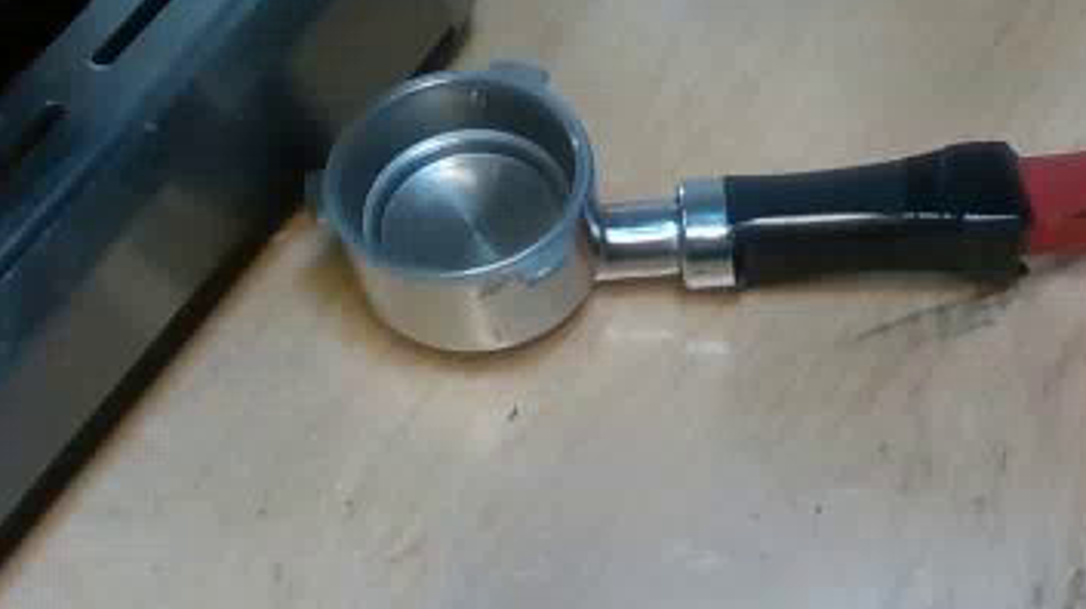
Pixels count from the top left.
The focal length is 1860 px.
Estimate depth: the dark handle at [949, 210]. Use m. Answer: 0.431 m
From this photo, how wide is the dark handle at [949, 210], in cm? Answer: 2.5 cm
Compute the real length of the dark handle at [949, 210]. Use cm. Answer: 6.9 cm
